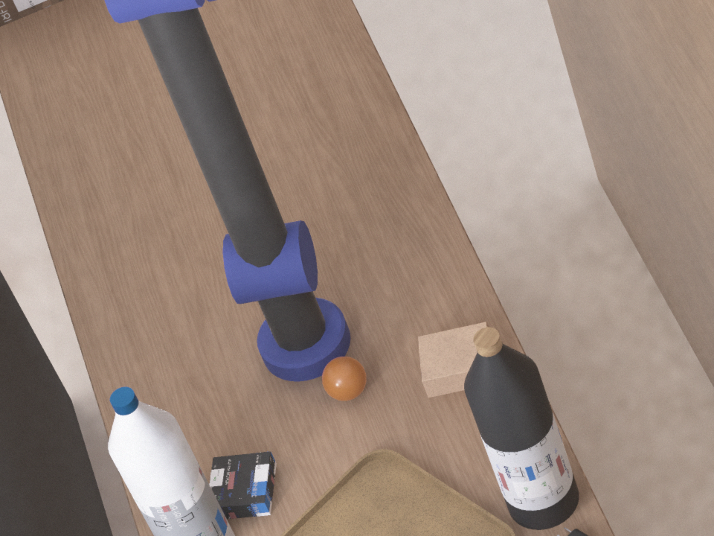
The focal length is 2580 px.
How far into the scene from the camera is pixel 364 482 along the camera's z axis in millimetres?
3208

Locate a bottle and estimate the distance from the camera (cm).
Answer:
(520,434), 295.9 cm

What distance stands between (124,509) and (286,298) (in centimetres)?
124.4

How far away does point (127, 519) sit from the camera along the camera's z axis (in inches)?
172.98

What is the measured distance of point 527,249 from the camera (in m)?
4.564

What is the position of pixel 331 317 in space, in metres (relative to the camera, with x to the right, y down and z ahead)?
(-0.033, 0.064, 3.362)

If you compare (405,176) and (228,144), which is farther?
(405,176)

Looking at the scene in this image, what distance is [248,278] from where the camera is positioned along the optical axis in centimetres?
322.6

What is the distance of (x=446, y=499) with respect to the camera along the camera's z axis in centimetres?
315.7

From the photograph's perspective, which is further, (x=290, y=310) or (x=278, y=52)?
(x=278, y=52)

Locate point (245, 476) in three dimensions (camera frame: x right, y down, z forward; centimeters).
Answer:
(-14.0, 26.0, 323.3)

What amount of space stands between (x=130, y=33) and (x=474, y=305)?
838mm

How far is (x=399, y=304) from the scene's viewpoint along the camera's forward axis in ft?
11.131

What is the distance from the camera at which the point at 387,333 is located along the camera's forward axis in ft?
11.040

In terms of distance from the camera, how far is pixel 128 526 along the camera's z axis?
4.383 metres

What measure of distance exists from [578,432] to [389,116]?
2.810 ft

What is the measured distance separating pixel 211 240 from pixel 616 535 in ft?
3.088

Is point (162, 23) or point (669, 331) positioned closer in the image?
point (162, 23)
